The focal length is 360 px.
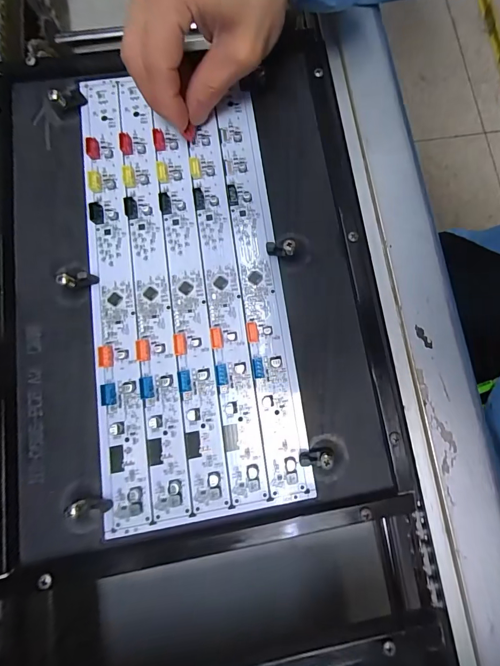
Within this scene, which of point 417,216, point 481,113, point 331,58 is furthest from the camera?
point 481,113

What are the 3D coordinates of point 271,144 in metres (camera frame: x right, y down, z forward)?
(0.018, -0.137, 0.247)

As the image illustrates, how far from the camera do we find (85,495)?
233 mm

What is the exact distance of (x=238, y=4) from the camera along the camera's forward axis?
17.9 centimetres

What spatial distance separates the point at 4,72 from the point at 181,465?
29.1 cm

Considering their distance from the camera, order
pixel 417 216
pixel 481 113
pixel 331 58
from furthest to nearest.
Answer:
1. pixel 481 113
2. pixel 331 58
3. pixel 417 216

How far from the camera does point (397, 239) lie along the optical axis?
21.8cm

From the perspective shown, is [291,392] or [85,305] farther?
[85,305]

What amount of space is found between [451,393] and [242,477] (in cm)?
13.3

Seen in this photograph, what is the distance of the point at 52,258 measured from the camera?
0.253 m

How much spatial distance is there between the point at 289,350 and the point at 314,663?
0.160m

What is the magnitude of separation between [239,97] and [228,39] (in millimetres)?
55

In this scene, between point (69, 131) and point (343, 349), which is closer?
point (343, 349)

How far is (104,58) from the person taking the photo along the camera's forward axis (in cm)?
25.6

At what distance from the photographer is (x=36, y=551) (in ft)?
0.760

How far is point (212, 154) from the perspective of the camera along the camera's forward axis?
248mm

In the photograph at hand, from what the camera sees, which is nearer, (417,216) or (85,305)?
(417,216)

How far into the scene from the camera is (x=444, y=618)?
7.88 inches

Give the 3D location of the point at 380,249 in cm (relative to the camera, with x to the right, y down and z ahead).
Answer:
(8.8, -5.6, 22.2)

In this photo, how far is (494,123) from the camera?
944 mm

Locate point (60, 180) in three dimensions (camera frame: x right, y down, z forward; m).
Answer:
(-0.124, -0.106, 0.257)

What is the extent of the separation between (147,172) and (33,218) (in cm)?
8.0

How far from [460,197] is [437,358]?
3.198ft
